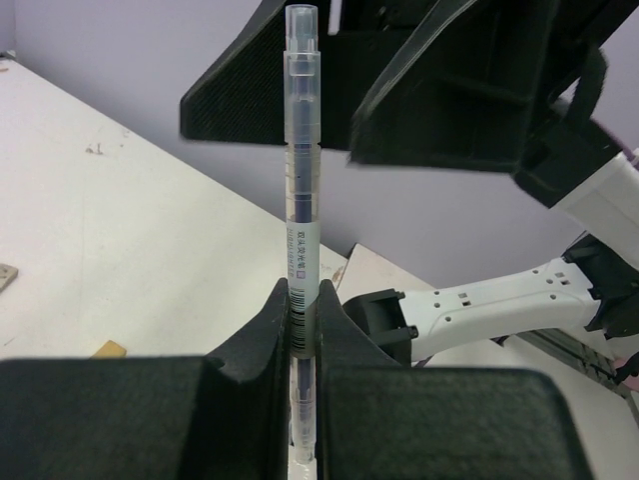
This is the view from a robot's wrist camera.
Query: How much deeper does the point at (525, 346) sit in the image than the point at (499, 204)? Tell me briefly.
Result: About 4.6 in further away.
Query: Please determine how far apart the point at (223, 234) and the point at (487, 277) are. Tell me briefly.
Result: About 18.2 in apart.
Query: The point at (82, 42) — depth? Answer in a sentence.
Result: It's 26.2 in away.
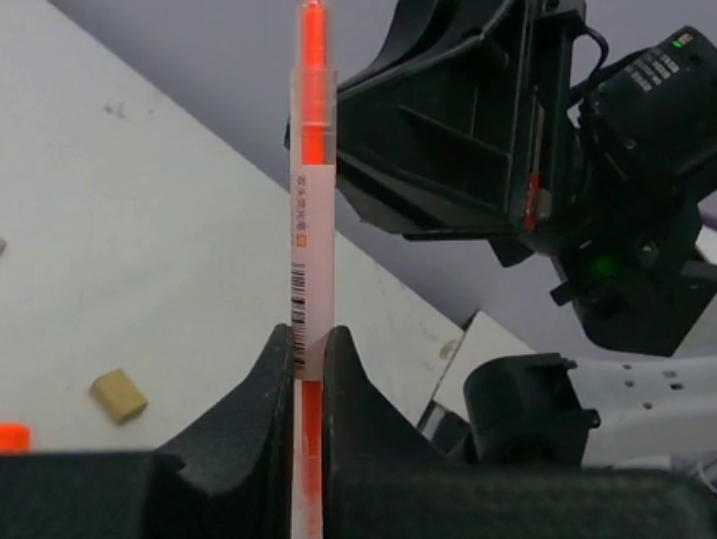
Query: How much deeper does the point at (460, 201) sit in the image than the point at (305, 139)? Tell me briefly.
Result: About 2.9 in further away.
Query: Please determine how far apart the point at (645, 127) and the point at (309, 35) are. Tell me briefly.
Result: About 8.0 in apart.
Query: The point at (645, 127) — depth? Answer in a sentence.
Result: It's 11.1 in away.
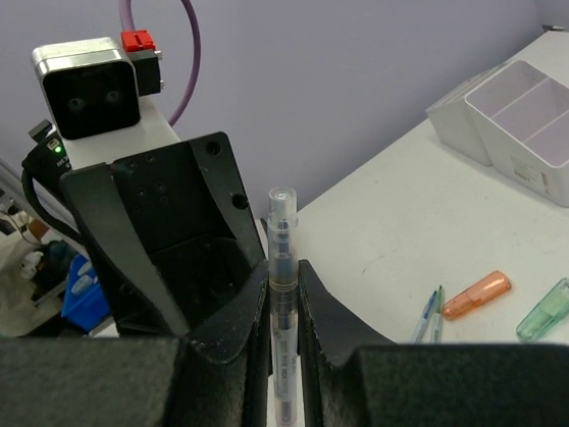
Query: Please determine how far apart the point at (541, 158) and the point at (466, 132) are. Tell me briefly.
Result: About 5.2 in apart.
Query: The point at (466, 132) — depth? Answer in a sentence.
Result: It's 23.7 in away.
